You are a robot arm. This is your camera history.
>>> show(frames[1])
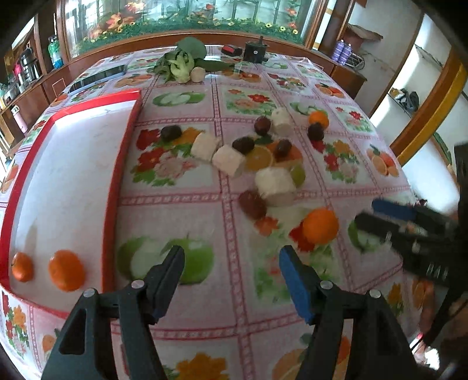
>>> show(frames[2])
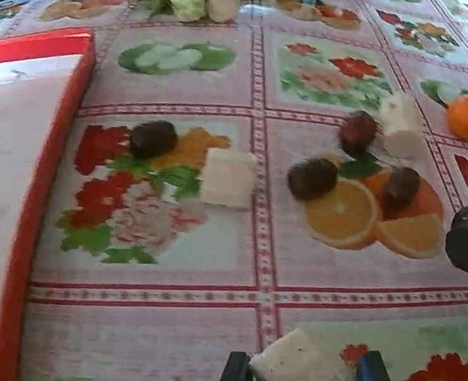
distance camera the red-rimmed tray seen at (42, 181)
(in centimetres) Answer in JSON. {"value_cm": 16.8}
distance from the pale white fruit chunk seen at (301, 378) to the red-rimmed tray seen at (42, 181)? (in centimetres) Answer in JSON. {"value_cm": 14.4}
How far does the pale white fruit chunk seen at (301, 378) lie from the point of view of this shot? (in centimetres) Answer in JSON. {"value_cm": 9.4}
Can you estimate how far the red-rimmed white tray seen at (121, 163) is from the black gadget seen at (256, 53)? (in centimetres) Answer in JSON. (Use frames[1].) {"value_cm": 45.2}
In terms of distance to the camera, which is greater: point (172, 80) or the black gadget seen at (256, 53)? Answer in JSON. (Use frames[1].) {"value": "black gadget seen at (256, 53)"}
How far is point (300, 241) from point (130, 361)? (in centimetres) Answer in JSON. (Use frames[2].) {"value_cm": 9.4}
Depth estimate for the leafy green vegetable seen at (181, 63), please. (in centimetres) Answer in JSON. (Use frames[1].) {"value_cm": 25.5}
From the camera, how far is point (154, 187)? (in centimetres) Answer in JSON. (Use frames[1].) {"value_cm": 16.7}
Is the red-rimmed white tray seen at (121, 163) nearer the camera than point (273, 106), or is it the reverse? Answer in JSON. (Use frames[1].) {"value": "red-rimmed white tray seen at (121, 163)"}
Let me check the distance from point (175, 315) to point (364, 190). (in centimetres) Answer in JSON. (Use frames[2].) {"value_cm": 12.2}
